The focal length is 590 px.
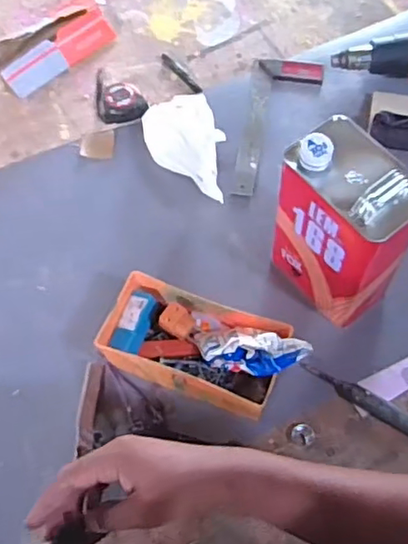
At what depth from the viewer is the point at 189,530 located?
72.5cm

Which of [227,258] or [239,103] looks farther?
[239,103]

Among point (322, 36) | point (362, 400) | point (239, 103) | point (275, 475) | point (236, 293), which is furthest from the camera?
point (322, 36)

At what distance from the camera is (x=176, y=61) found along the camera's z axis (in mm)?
1144

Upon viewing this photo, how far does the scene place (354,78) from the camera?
109.5cm

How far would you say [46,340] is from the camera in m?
0.873

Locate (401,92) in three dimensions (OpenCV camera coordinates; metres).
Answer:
(0.361, -0.324, 1.083)

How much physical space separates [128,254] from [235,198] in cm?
19.8

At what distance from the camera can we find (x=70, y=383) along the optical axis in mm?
847

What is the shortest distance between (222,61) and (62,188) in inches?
15.75

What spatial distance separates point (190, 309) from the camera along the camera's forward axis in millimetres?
846

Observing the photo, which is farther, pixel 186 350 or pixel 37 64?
pixel 37 64

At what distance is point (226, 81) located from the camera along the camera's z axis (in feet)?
3.646

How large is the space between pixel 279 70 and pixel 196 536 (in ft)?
2.666

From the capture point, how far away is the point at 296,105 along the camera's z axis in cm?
107.8

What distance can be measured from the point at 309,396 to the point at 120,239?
0.383 m

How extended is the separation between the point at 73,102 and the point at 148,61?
16.5cm

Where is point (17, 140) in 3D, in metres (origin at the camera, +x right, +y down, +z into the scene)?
(-0.318, -0.221, 1.061)

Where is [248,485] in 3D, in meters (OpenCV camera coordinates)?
(0.036, 0.175, 0.463)

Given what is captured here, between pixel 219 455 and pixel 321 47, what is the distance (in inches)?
35.26

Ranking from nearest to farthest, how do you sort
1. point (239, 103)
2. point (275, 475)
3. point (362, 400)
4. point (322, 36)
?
1. point (275, 475)
2. point (362, 400)
3. point (239, 103)
4. point (322, 36)

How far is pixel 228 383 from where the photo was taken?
2.663ft
